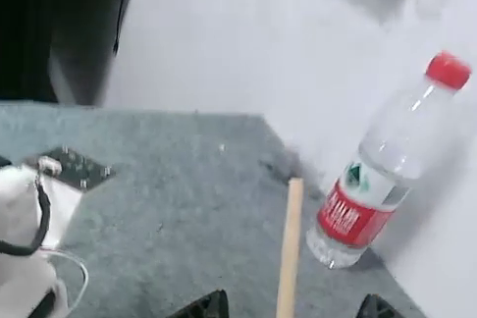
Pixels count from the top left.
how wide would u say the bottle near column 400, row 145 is 56 millimetres
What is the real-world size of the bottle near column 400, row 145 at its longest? 213 millimetres
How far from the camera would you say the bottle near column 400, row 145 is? 361 millimetres
